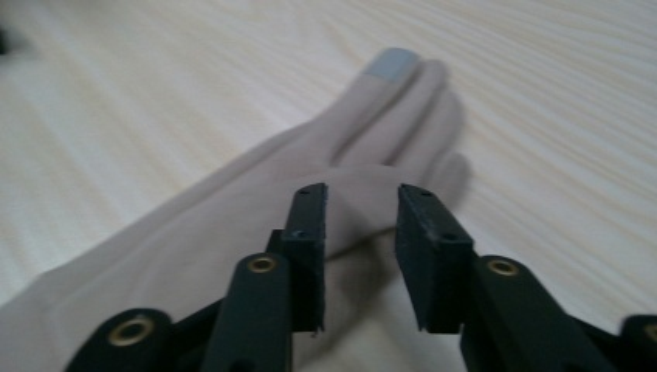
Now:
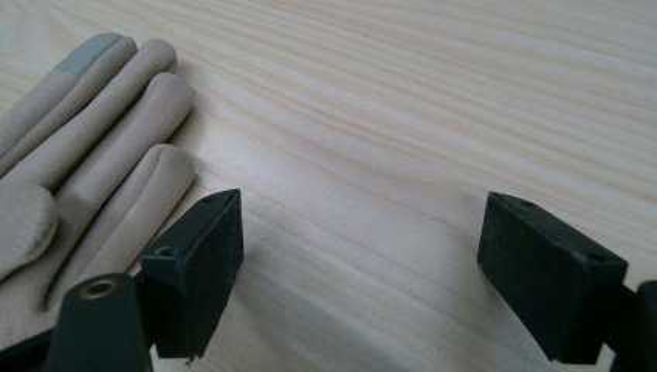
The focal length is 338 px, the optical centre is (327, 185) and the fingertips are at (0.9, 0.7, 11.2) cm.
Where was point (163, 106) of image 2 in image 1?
[451, 118]
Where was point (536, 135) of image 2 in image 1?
out of view
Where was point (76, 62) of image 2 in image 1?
[385, 71]
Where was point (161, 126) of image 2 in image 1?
[449, 134]
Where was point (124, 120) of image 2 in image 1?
[421, 124]
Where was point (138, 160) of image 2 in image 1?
[434, 158]
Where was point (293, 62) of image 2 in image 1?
[534, 94]
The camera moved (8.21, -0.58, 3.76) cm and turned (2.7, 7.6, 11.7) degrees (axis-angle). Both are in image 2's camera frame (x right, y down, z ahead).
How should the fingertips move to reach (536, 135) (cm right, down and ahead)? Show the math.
Match in image 1: out of view, so can't triangulate
Depth by eye ≈ 12.9 cm
Right of the camera = (x − centre x) × depth ÷ focal length = (536 − 327) × 12.9 ÷ 338 = 8.0 cm
Down from the camera = (y − centre y) × depth ÷ focal length = (135 − 185) × 12.9 ÷ 338 = -1.9 cm
From the fingertips = (right, down, depth) − fingertips = (8.0, -1.9, 12.9) − (0.9, 0.7, 11.2) = (7.1, -2.6, 1.7) cm
Is that point where the fingertips would close? no
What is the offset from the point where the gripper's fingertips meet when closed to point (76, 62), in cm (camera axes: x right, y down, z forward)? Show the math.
Match in image 1: (385, 71)
Lens distortion: small
With the camera's turn undone = (385, 71) rotated by (-2.7, -7.6, -11.7) degrees = (317, 85)
Parallax in x = 317 − 76 = 241 px
Pixels from centre = 317 − 327 = -10 px
Depth = (focal length × move right − pixels from centre × move ahead) ÷ parallax = (338 × 8.21 − (-10) × 3.76) ÷ 241 = (2774.98 − (-37.6)) ÷ 241 = 2812.58 ÷ 241 = 11.7 cm
Right of the camera = (x − centre x) × depth ÷ focal length = (76 − 327) × 11.7 ÷ 338 = -8.7 cm
Down from the camera = (y − centre y) × depth ÷ focal length = (62 − 185) × 11.7 ÷ 338 = -4.3 cm
From the fingertips = (right, down, depth) − fingertips = (-8.7, -4.3, 11.7) − (0.9, 0.7, 11.2) = (-9.6, -5.0, 0.5) cm
Is that point where the fingertips would close? no
